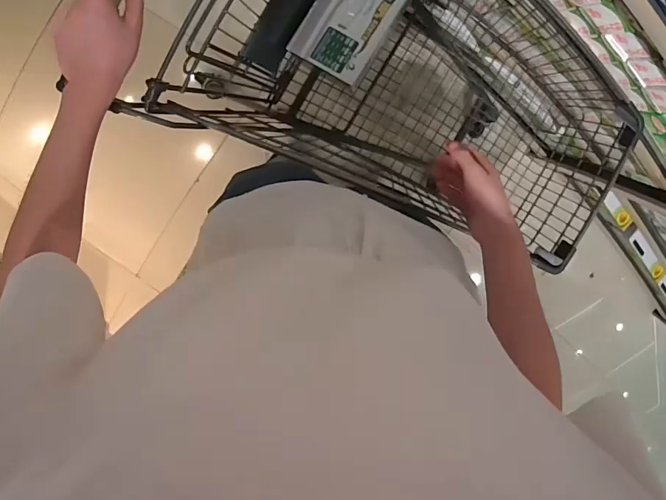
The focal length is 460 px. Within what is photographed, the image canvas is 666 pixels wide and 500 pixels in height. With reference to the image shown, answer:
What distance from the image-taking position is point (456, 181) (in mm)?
657

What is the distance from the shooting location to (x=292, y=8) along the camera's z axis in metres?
0.671

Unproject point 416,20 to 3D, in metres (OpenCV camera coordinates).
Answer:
(0.188, -0.522, 0.930)

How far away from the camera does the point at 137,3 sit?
429 millimetres

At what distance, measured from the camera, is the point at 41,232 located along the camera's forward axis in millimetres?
356

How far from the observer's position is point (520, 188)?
96.8 cm

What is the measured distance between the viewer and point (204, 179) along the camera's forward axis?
1.430m

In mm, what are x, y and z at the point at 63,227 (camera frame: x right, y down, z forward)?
(-257, -23, 380)

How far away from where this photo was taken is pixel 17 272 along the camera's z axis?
0.280 m

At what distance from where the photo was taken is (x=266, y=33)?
658 mm

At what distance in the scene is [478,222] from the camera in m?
0.565
